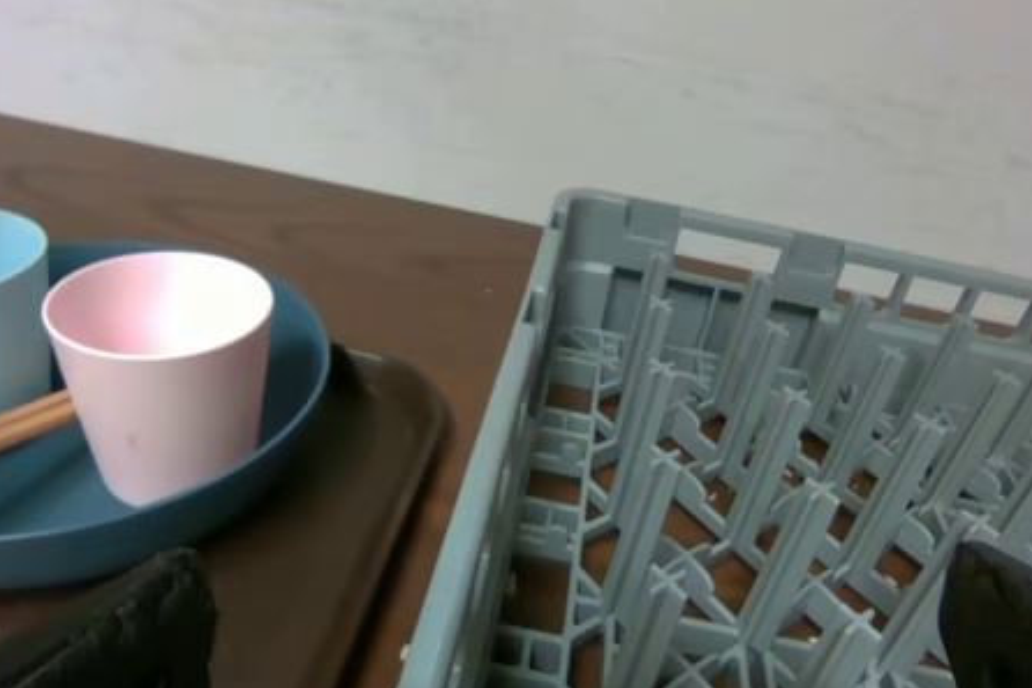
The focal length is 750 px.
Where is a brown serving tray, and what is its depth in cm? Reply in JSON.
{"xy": [297, 559], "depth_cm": 29.2}
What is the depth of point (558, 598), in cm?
29.1
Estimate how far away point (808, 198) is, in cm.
58.9
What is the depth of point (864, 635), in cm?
20.7
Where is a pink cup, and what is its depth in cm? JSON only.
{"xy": [158, 316], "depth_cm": 30.6}
